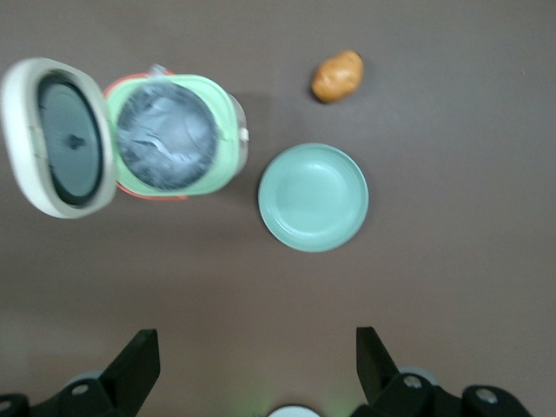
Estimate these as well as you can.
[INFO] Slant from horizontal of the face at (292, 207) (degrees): 1
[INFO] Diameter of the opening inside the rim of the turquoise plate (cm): 19
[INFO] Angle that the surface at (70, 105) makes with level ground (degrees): 86
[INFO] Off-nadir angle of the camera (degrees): 12
